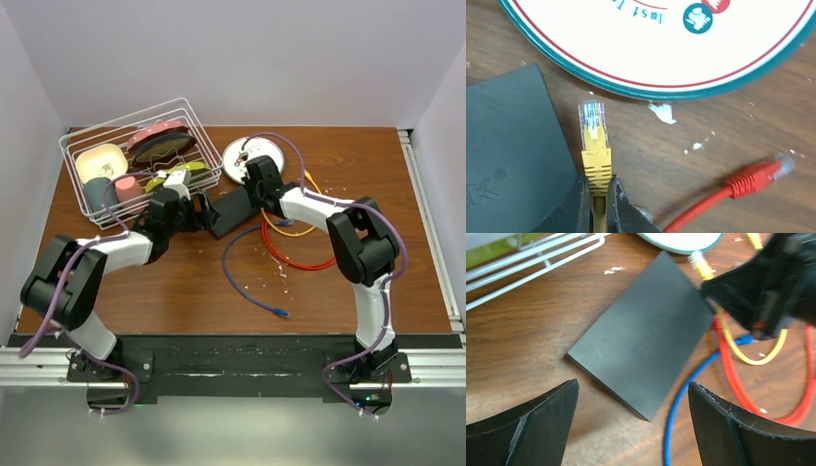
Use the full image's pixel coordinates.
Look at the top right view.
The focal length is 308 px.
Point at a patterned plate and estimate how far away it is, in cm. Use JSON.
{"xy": [564, 10], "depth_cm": 16.2}
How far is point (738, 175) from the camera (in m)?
0.183
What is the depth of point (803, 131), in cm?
19.1
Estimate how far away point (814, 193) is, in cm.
19.3
